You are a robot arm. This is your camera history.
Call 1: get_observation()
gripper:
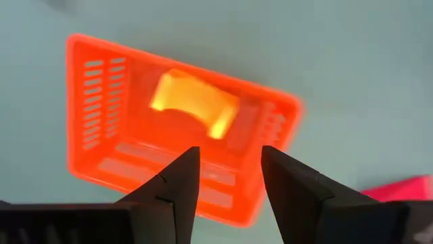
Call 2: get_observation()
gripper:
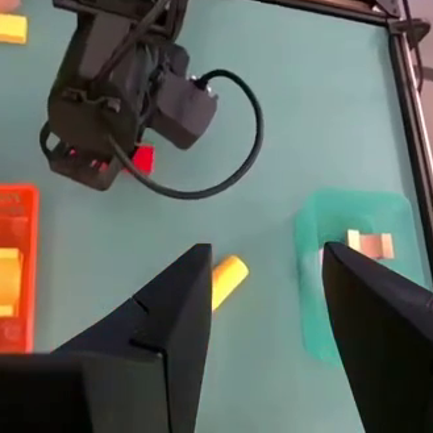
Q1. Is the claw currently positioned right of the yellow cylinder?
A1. yes

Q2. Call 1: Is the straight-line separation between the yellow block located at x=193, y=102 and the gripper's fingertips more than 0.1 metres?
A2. no

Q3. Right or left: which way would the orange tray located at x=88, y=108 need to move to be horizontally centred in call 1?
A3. right

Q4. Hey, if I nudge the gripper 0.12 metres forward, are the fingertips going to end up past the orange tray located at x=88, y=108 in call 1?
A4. yes

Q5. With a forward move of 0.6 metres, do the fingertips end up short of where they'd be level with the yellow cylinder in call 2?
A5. no

